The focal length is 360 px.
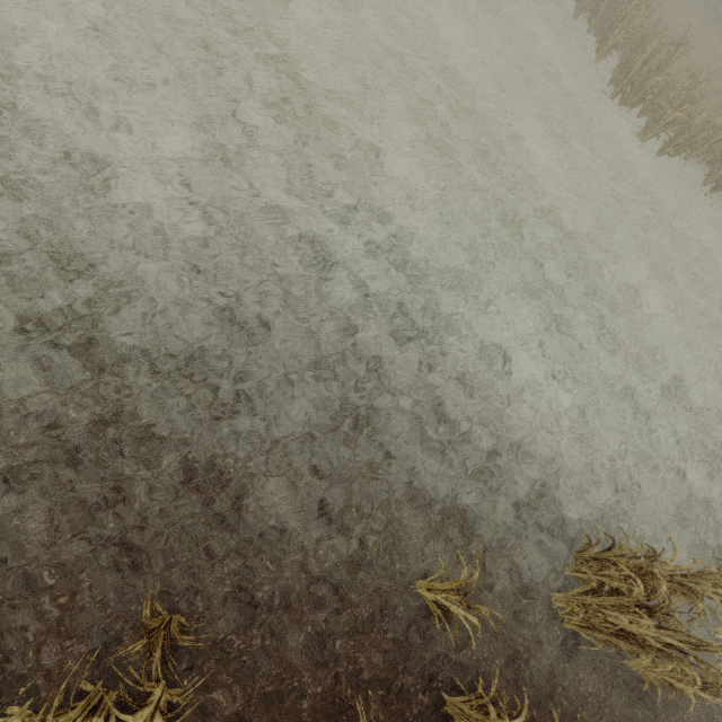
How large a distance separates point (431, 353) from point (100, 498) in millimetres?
4955

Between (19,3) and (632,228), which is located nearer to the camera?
(19,3)

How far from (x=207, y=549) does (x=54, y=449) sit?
201 centimetres

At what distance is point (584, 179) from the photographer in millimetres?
10727

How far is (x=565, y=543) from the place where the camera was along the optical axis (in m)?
5.66

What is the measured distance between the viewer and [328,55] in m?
8.89

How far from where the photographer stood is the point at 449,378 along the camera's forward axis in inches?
244

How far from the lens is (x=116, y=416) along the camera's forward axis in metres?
4.29

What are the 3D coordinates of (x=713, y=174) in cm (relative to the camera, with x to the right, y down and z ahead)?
(1260, -667, 1290)

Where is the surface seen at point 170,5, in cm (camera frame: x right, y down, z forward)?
(-404, -756, 766)

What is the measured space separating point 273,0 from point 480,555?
1305cm

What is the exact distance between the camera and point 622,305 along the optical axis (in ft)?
29.1

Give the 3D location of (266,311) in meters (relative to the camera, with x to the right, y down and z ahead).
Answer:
(-1.44, -0.75, 5.51)

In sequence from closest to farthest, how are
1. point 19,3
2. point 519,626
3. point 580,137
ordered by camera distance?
point 519,626 → point 19,3 → point 580,137

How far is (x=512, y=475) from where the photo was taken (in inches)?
230

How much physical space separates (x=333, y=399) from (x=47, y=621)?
3.70 metres

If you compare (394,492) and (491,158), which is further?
(491,158)

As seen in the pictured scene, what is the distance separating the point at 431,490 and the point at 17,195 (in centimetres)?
710

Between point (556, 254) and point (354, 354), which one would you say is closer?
point (354, 354)

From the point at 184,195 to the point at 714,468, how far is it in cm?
1157

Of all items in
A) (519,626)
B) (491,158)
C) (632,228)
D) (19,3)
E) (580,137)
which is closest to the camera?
(519,626)

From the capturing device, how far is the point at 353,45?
373 inches

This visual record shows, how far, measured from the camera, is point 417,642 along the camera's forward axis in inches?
173
